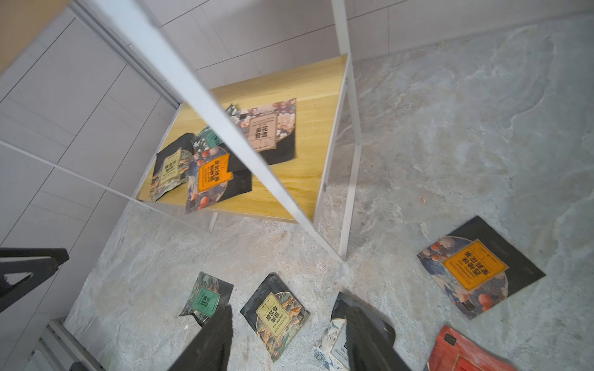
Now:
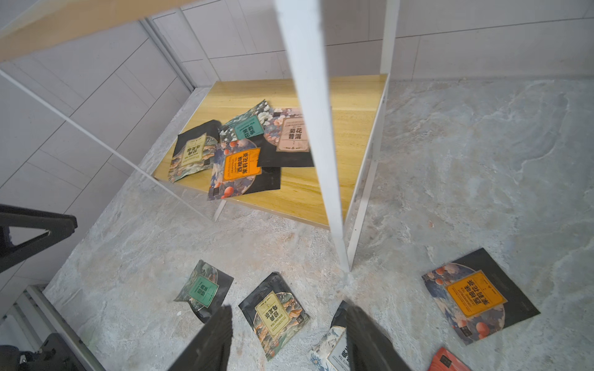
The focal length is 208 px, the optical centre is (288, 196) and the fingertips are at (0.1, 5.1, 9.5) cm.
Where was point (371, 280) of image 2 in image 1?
[367, 267]
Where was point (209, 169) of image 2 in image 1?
[185, 183]
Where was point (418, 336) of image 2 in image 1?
[420, 317]
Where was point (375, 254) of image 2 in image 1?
[368, 239]
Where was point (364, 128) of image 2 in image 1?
[328, 114]
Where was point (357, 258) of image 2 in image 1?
[351, 247]
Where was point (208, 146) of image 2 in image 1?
[183, 159]
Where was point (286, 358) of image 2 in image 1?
[291, 357]
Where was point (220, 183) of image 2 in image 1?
[196, 194]
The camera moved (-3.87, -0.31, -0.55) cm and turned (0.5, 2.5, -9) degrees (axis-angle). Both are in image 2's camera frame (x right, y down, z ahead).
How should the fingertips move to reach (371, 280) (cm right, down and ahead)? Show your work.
Match in image 1: (367, 267)
Lens distortion: small
With the camera's turn undone = (367, 267) rotated by (-0.5, -2.5, 9) degrees = (345, 279)
Parallax in x = 345 - 371 = -26 px
Pixels from centre = 345 - 288 = 57 px
Depth = (focal length * move right - pixels from centre * move ahead) / parallax = (208 * (-3.87) - 57 * (-0.55)) / (-26) = (-804.96 - (-31.35)) / (-26) = -773.61 / (-26) = 29.8 cm
Right of the camera ~ 12.0 cm
Down from the camera ~ 11.3 cm
From the fingertips = (right, down, depth) - fingertips = (12.0, 11.3, 29.8) - (0.1, 5.1, 9.5) = (11.9, 6.2, 20.3) cm
Between the fingers? no
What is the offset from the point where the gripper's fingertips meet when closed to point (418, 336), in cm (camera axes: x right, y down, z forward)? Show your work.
Match in image 1: (420, 317)
Lens distortion: small
With the camera's turn undone = (420, 317) rotated by (-0.5, -2.5, 9) degrees = (388, 335)
Parallax in x = 388 - 418 = -30 px
Pixels from centre = 388 - 288 = 100 px
Depth = (focal length * move right - pixels from centre * move ahead) / parallax = (208 * (-3.87) - 100 * (-0.55)) / (-30) = (-804.96 - (-55)) / (-30) = -749.96 / (-30) = 25.0 cm
Right of the camera ~ 15.8 cm
Down from the camera ~ 15.7 cm
From the fingertips = (right, down, depth) - fingertips = (15.8, 15.7, 25.0) - (0.1, 5.1, 9.5) = (15.7, 10.6, 15.5) cm
Between the fingers? no
